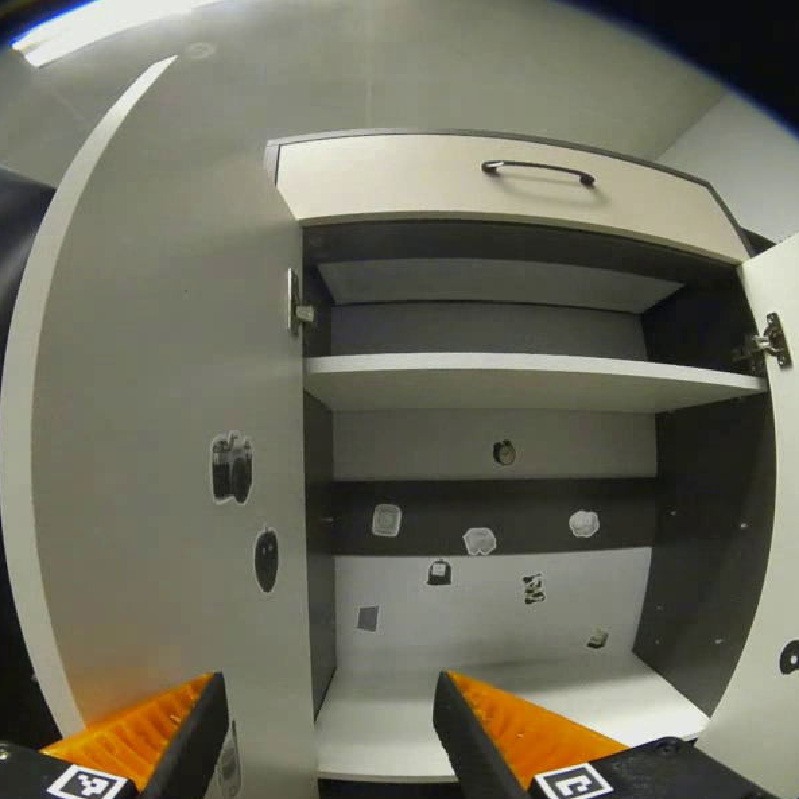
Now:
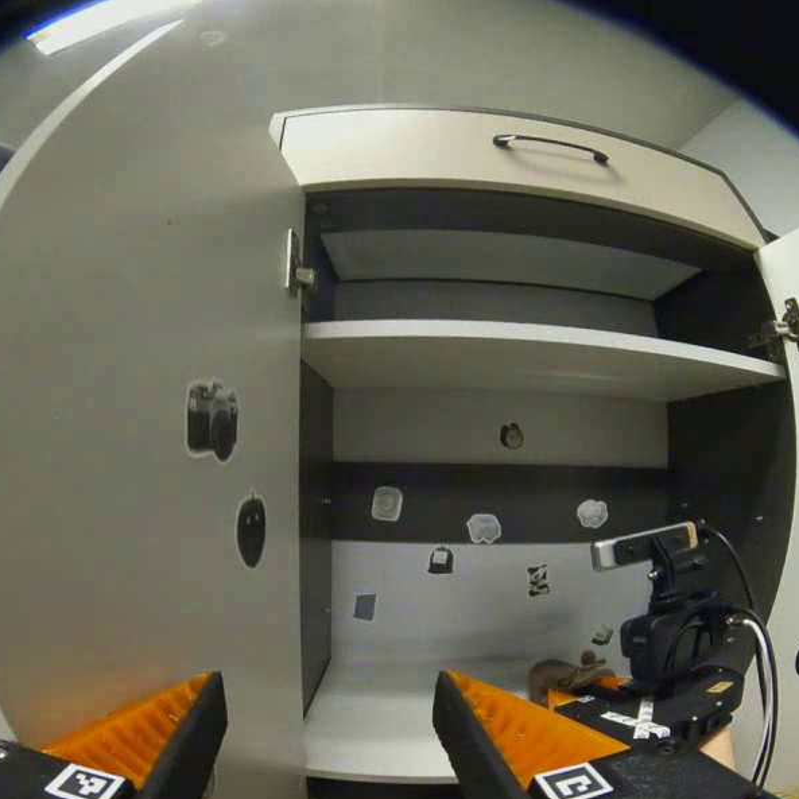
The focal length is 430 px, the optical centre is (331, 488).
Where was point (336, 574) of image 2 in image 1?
[340, 588]
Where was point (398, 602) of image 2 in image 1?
[399, 613]
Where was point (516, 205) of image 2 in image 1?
[504, 233]
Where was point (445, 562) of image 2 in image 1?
[443, 574]
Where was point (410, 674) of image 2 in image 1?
[412, 680]
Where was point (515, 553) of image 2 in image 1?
[510, 563]
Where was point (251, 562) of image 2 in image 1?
[267, 588]
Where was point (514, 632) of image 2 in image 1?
[511, 639]
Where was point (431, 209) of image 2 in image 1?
[423, 239]
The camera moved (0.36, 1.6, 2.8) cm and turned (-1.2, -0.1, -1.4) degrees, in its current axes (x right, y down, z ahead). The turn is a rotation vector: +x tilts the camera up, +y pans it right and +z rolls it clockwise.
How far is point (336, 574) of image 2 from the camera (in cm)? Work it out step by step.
In image 1: (340, 588)
Lens distortion: too large to triangulate
Depth by eye ≈ 60.4 cm
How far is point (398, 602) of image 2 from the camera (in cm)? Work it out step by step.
In image 1: (399, 613)
Lens distortion: too large to triangulate
Depth by eye ≈ 58.9 cm
